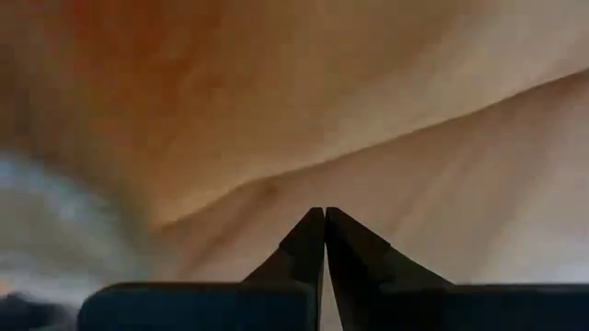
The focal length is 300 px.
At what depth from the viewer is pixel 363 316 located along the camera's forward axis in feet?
0.211

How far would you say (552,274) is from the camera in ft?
0.437

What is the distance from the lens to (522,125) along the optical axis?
178mm

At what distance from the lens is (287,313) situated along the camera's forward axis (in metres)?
0.036

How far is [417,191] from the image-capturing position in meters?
0.175

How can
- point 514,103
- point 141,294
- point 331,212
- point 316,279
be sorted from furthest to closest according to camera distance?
1. point 514,103
2. point 331,212
3. point 316,279
4. point 141,294

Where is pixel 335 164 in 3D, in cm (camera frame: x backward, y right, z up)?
(-20.1, 2.6, 0.3)

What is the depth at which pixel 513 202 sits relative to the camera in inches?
6.09

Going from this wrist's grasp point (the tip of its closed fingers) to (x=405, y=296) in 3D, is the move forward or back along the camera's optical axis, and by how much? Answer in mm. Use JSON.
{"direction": "back", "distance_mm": 64}

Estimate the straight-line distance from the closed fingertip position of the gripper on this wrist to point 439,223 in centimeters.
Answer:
8.5

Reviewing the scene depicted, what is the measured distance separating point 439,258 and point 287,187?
100mm

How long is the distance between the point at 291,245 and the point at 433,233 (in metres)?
0.113

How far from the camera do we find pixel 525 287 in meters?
0.035

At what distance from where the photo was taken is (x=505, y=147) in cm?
17.3

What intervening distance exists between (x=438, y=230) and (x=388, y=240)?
1.04 inches

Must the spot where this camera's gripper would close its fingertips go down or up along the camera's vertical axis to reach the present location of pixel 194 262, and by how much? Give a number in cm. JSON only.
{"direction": "down", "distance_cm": 4.1}

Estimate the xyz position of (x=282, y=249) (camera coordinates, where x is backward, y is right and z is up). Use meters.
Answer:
(-0.072, -0.003, -0.020)

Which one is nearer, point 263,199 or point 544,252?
point 544,252

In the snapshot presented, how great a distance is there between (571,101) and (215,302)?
0.232 meters

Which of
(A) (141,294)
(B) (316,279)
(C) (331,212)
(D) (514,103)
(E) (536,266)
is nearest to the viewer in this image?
(A) (141,294)

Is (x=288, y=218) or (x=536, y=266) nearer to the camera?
(x=536, y=266)

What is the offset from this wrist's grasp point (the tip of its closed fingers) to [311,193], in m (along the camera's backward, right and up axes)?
(-0.086, -0.001, 0.003)

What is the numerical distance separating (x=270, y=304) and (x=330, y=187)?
0.161 m

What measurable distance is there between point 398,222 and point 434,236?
0.80 inches

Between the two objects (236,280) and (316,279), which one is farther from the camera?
(236,280)

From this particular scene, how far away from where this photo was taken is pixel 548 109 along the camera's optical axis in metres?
0.179

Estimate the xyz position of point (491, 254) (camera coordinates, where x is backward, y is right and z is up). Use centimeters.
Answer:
(-14.4, 9.5, -4.2)
